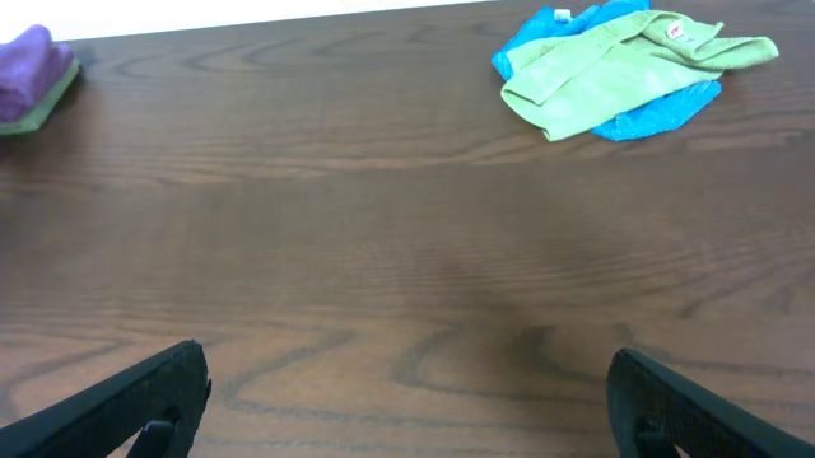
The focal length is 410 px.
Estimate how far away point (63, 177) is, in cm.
47.7
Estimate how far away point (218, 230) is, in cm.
40.9
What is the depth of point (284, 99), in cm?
52.8
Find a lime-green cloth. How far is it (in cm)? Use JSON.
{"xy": [599, 71], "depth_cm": 46.5}
